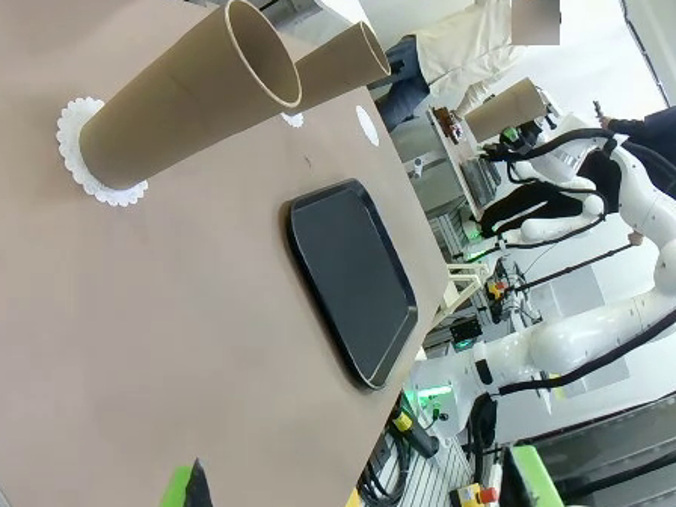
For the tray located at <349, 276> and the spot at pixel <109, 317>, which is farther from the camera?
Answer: tray located at <349, 276>
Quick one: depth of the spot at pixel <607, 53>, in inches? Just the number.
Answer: 119.6
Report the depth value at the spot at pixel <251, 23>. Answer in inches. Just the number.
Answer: 14.7
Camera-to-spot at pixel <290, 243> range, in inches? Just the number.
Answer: 25.2
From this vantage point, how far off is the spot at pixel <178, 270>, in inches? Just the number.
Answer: 17.4
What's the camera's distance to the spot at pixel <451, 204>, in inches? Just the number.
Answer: 115.0
